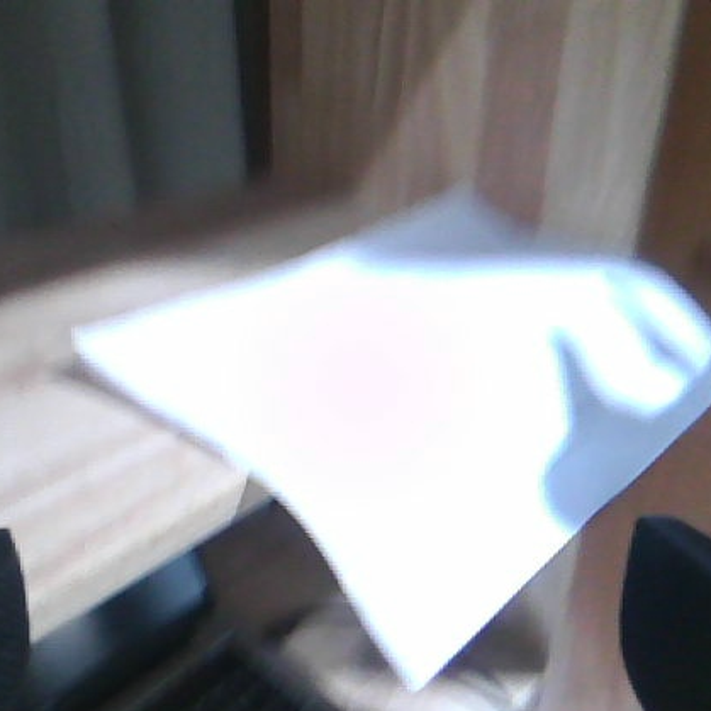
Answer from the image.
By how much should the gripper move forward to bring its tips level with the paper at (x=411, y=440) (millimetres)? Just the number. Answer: 221
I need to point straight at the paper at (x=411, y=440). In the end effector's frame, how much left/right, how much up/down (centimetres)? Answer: 4.3 to the right, 8.8 down
